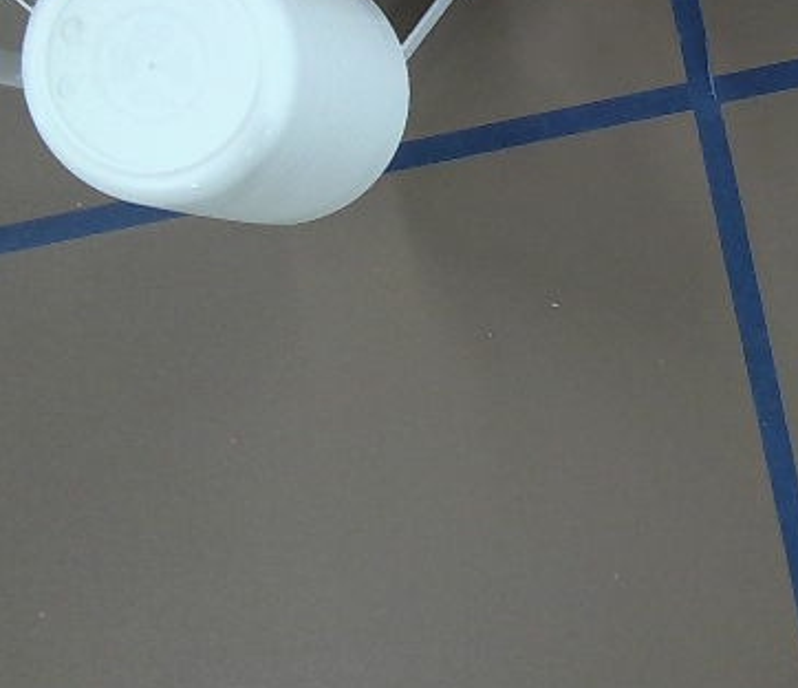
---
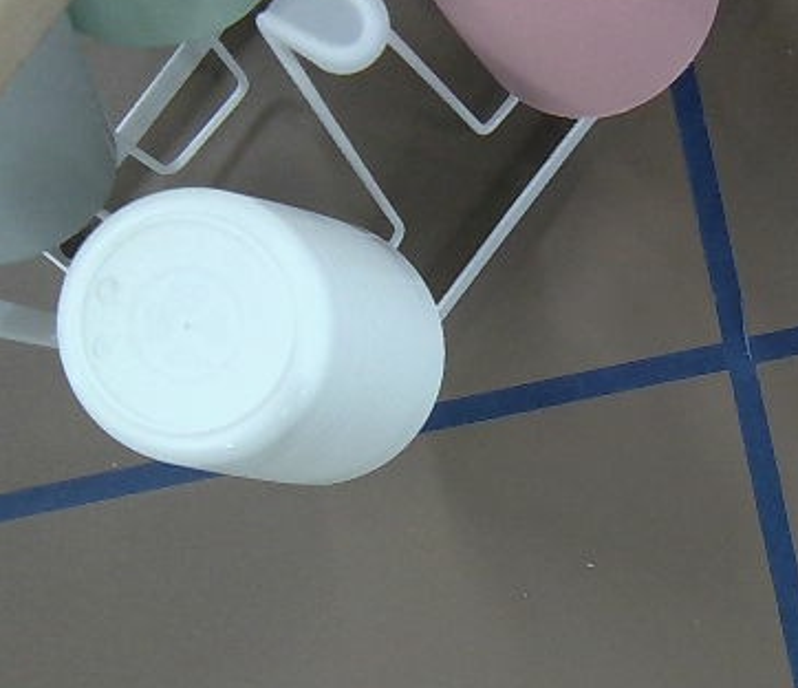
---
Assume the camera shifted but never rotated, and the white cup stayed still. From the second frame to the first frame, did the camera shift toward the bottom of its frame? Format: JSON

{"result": "yes"}

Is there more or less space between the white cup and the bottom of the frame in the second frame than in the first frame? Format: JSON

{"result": "less"}

